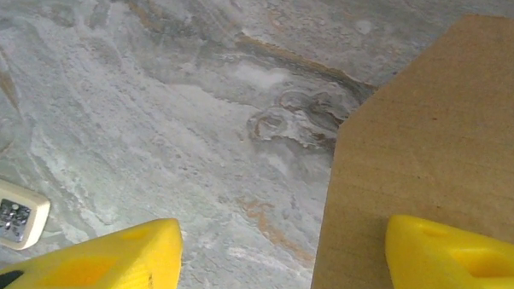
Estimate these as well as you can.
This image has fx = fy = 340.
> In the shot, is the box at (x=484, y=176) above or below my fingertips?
above
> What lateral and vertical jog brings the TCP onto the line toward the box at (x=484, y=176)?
right: 2.2 inches / up: 0.6 inches
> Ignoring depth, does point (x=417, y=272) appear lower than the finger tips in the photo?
yes
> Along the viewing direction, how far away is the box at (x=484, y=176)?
3.5 inches
